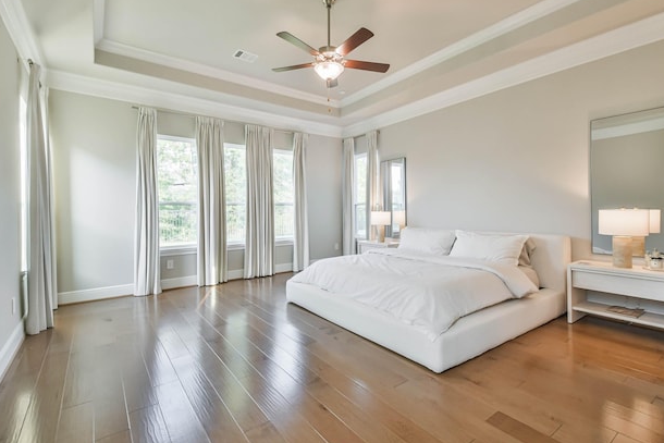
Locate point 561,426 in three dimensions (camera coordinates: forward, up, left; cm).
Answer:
(182, -113, -126)

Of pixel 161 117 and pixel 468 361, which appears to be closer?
pixel 468 361

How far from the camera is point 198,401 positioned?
2.07 meters

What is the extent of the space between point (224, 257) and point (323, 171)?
2.66 metres

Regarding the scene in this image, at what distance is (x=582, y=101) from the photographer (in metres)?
3.59

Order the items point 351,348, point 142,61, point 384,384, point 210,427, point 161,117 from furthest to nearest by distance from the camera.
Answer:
point 161,117, point 142,61, point 351,348, point 384,384, point 210,427

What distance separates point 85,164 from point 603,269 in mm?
6101

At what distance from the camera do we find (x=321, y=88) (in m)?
5.32

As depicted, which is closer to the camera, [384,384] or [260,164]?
[384,384]

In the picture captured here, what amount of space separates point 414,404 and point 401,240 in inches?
122

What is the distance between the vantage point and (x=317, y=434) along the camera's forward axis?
1.77 m

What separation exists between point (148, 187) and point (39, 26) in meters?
2.12

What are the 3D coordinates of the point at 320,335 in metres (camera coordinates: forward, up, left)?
(3.13, -1.10, 0.11)

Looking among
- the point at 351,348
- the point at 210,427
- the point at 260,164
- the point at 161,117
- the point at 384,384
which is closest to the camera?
the point at 210,427

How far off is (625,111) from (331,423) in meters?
4.01

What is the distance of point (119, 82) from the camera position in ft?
14.2

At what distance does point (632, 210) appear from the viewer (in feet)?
9.70

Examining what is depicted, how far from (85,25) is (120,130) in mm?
1711

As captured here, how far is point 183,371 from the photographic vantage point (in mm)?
2453

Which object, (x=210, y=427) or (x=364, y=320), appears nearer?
(x=210, y=427)

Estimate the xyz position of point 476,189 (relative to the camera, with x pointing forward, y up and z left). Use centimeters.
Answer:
(463, 45, -204)

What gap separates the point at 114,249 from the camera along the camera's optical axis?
4.49 meters

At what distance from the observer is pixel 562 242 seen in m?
3.62
